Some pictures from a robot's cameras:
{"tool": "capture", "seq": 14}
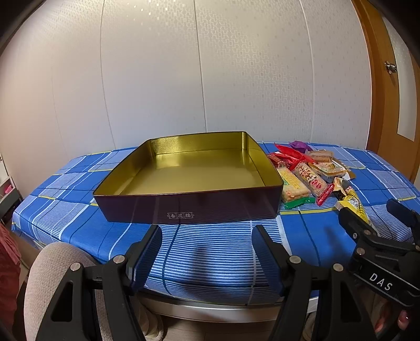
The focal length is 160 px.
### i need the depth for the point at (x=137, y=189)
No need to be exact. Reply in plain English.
I'd estimate 30 cm.

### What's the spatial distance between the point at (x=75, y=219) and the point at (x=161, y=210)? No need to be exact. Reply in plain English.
Roughly 19 cm.

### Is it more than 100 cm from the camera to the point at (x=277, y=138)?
No

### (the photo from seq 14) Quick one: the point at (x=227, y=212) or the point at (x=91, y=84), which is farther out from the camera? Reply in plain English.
I'd go with the point at (x=91, y=84).

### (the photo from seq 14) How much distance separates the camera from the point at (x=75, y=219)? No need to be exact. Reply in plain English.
Looks like 23 cm.

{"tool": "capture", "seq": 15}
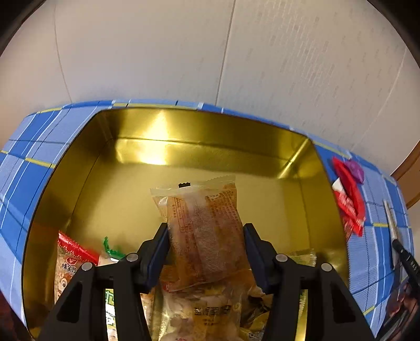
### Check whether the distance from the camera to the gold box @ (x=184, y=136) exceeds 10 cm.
Yes

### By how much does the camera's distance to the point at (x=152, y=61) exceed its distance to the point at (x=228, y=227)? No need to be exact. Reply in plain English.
Looks like 11 cm.

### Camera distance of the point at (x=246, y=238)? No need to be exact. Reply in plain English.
About 10 cm from the camera.

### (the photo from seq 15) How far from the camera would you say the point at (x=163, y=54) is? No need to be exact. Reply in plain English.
About 21 cm.

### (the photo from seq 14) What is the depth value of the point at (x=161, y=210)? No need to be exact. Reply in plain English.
It's about 20 cm away.

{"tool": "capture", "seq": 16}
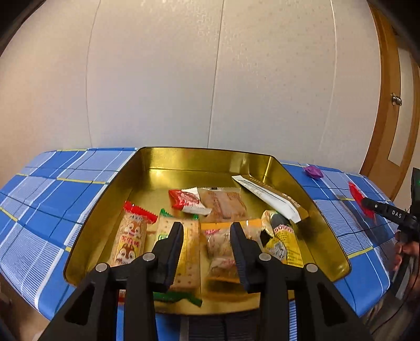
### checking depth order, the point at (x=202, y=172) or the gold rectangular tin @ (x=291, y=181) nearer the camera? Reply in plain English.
The gold rectangular tin @ (x=291, y=181) is in front.

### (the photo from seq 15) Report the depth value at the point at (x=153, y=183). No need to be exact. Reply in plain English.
Somewhere near 17 cm.

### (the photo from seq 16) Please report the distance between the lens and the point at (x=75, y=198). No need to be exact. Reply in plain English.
It's 23 cm away.

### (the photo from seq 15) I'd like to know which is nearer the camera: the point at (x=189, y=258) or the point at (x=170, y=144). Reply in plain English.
It looks like the point at (x=189, y=258) is nearer.

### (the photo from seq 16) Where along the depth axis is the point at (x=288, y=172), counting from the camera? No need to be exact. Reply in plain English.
Around 26 cm.

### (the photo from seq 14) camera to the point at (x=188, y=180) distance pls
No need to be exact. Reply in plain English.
Its depth is about 32 cm.

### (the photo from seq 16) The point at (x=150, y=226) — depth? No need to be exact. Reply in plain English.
Roughly 19 cm from the viewpoint.

